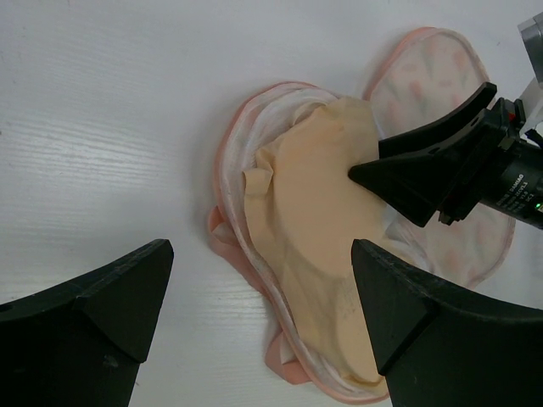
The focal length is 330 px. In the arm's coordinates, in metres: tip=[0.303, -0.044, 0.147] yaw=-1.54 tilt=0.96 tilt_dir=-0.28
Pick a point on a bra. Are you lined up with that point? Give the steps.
Bra: at (318, 220)
Where the gripper would land if lowered vertically: (200, 229)
Error right in the image ≈ 0.094 m
Error up in the image ≈ 0.006 m
Image right, in the arm's axes = (cos(yaw), sin(yaw)) = (cos(-1.54), sin(-1.54)) = (0.031, -1.000)
Image up, in the arm's axes = (-sin(yaw), cos(yaw)) = (1.000, 0.031)
Move = error right × image right + error up × image up = 0.094 × (0.031, -1.000) + 0.006 × (1.000, 0.031) = (0.009, -0.094) m
New position = tip + move = (0.303, -0.044) + (0.009, -0.094) = (0.312, -0.138) m
Distance to move = √(0.009² + (-0.094)²) = 0.094 m
Lined up (within 0.02 m)? 0.094 ≥ 0.02, so no
